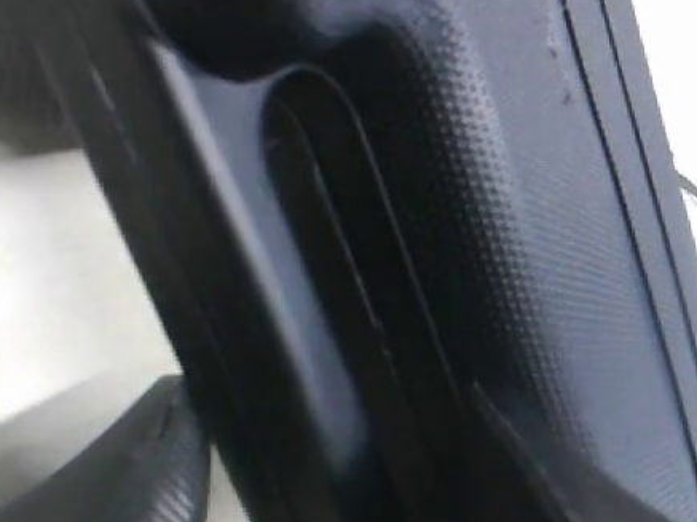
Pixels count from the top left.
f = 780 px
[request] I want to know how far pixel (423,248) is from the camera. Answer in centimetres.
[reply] I'd estimate 11.3 centimeters.
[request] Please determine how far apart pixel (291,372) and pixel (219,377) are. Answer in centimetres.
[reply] About 1.0 centimeters, straight-line.
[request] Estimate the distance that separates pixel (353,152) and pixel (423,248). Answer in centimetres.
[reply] Straight line: 1.7 centimeters.
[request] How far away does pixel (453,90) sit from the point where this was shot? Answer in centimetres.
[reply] 10.9 centimeters, roughly.
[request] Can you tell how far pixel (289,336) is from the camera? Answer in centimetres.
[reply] Roughly 9.7 centimeters from the viewpoint.
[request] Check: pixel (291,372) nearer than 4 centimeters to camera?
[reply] No
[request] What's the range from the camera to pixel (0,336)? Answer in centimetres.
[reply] The camera is 12.0 centimeters from pixel (0,336).
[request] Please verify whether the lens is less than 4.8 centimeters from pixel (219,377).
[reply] No
